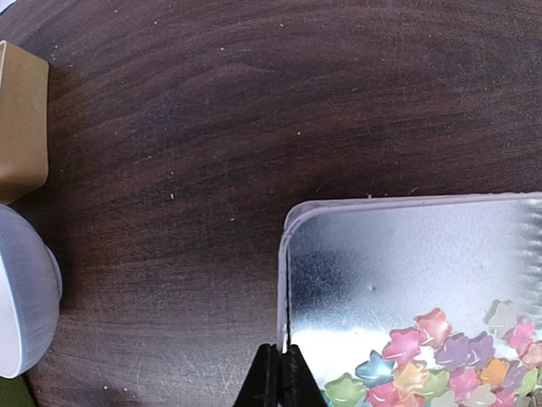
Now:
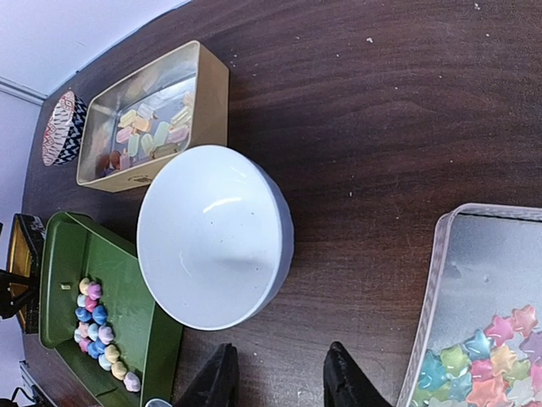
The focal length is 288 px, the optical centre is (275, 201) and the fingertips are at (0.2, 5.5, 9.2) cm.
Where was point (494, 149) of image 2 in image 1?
[362, 109]
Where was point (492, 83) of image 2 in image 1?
[355, 24]
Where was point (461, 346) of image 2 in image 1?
[351, 375]
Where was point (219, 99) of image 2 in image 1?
[34, 105]
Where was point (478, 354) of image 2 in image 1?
[375, 380]
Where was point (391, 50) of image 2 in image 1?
[219, 3]
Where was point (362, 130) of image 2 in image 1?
[179, 110]
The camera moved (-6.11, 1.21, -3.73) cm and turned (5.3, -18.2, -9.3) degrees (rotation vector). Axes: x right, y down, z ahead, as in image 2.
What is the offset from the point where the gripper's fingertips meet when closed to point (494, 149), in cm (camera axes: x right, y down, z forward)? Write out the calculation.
In image 1: (362, 109)
Lens distortion: too large to triangulate
Depth by eye ≈ 16.0 cm
Right of the camera ≈ 15.6 cm
Down from the camera ≈ -3.7 cm
Offset = (right, down, depth) − fingertips = (15.6, -3.7, 16.0) − (0.2, 5.5, 9.2) = (15.4, -9.2, 6.8) cm
Between the fingers? no
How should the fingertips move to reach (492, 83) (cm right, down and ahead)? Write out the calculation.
In image 1: (355, 24)
Lens distortion: too large to triangulate
Depth by eye ≈ 16.3 cm
Right of the camera ≈ 16.6 cm
Down from the camera ≈ -9.0 cm
Offset = (right, down, depth) − fingertips = (16.6, -9.0, 16.3) − (0.2, 5.5, 9.2) = (16.4, -14.5, 7.1) cm
Between the fingers? no
